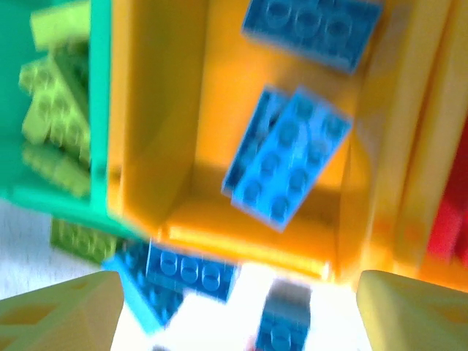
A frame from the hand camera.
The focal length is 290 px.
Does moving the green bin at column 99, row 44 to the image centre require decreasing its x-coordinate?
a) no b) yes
a
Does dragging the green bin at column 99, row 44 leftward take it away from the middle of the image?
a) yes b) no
a
